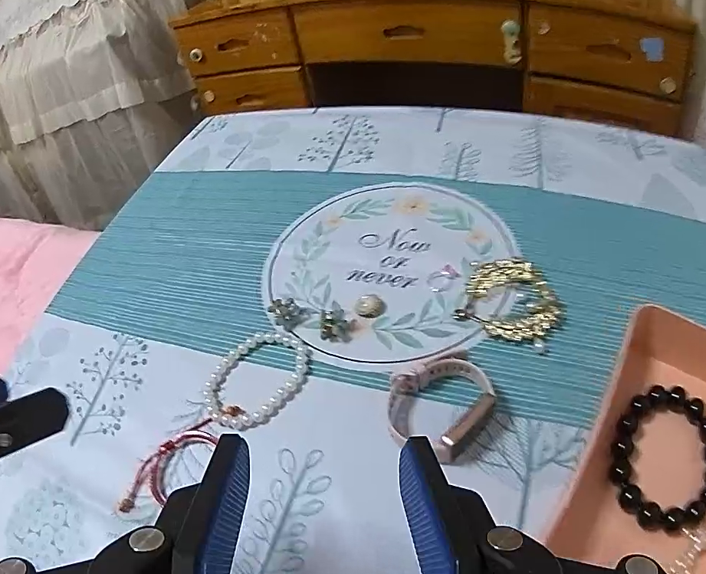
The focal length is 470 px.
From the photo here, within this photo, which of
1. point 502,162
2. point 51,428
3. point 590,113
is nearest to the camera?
point 51,428

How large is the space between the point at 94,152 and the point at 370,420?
55.14 inches

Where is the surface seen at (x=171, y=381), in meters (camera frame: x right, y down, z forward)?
(-0.133, 0.068, 0.323)

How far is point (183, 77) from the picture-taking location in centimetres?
118.7

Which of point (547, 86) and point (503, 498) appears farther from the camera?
point (547, 86)

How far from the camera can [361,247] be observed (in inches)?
15.16

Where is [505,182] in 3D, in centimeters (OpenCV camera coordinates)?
(14.3, -10.0, 41.9)

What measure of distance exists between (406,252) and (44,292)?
601 millimetres

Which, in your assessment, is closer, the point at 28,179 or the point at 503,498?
the point at 503,498

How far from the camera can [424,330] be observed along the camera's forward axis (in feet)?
1.047

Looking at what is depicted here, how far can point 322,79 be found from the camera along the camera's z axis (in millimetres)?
1021

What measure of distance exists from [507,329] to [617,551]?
16.1 centimetres

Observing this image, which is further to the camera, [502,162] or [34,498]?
[502,162]

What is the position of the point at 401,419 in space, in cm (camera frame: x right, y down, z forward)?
(3.0, 8.0, 27.6)

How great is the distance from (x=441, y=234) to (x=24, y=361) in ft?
1.317

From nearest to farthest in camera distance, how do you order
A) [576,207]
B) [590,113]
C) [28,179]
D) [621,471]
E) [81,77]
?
[621,471], [576,207], [590,113], [81,77], [28,179]

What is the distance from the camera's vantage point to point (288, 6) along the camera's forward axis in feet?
2.968

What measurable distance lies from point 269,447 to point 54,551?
0.177 m

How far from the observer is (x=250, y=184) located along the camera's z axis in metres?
0.483

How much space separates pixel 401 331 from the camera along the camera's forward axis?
0.322 m

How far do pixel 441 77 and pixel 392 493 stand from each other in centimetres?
89.8

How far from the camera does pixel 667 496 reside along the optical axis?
0.208 metres

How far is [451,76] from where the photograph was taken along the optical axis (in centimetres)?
91.2
